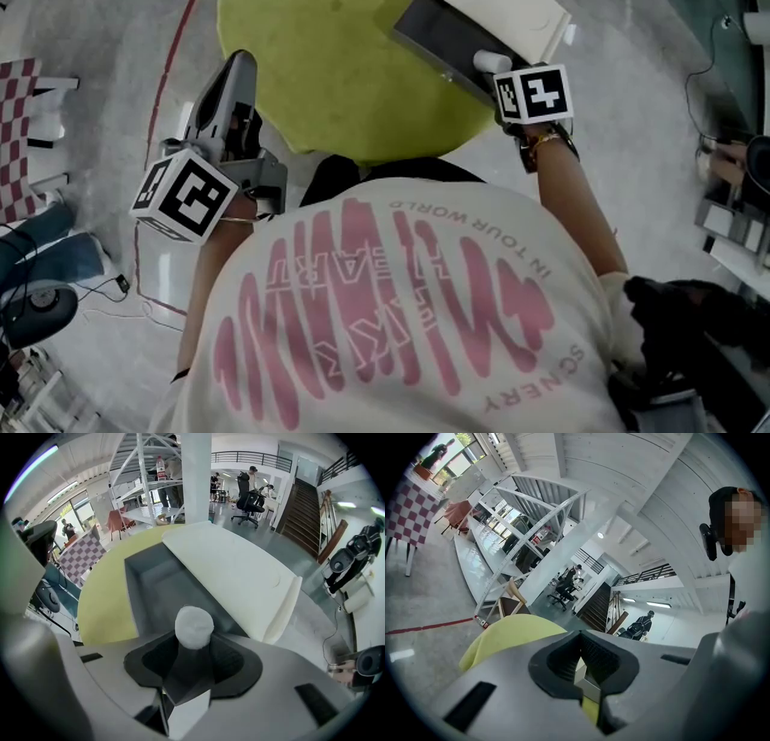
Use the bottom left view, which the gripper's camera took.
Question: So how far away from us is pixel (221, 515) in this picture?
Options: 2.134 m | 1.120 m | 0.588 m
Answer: 2.134 m

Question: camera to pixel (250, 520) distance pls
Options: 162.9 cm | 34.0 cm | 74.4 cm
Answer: 162.9 cm

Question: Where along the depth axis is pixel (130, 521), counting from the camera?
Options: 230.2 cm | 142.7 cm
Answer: 230.2 cm

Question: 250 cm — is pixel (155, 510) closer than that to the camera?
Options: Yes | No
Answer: Yes

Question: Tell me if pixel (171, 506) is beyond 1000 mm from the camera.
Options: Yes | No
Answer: Yes

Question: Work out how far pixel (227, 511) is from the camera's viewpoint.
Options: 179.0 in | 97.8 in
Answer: 97.8 in

